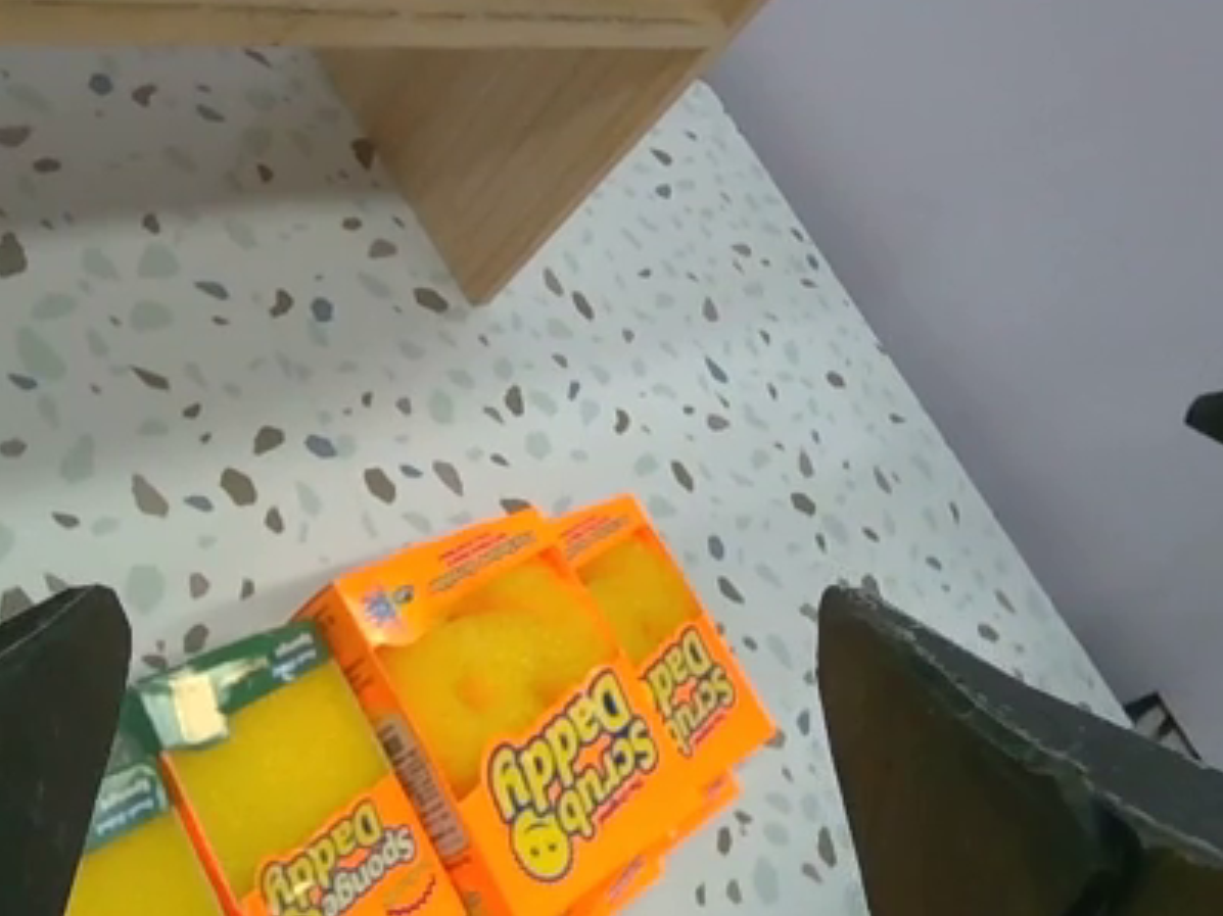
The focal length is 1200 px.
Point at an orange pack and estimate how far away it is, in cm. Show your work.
Position in the image: (501, 693)
Edge pixels: (418, 547), (600, 884)
Size in the image = √((600 − 418)² + (884 − 547)²) = 383 px
True size ≈ 13.1 cm
Depth = focal length × true size / size in the image = 1200 × 13.1 / 383 = 41.0 cm
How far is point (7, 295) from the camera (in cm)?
49.5
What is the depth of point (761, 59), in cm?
97.7
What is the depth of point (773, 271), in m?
0.88
